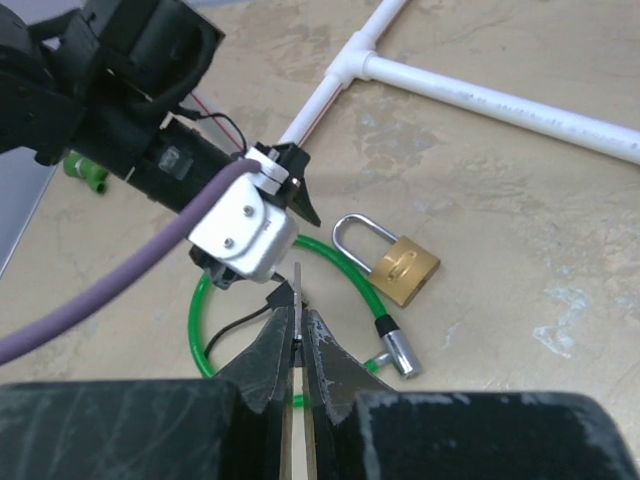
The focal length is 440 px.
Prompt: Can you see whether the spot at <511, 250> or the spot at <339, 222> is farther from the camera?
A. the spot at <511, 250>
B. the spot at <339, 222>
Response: B.

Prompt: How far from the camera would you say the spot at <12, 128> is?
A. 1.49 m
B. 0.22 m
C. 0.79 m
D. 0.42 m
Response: B.

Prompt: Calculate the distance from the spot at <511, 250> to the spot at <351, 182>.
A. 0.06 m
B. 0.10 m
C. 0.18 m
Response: C.

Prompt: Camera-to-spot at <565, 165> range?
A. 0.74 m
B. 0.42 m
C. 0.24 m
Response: B.

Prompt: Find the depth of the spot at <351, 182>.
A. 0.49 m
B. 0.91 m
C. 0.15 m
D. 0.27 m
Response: A.

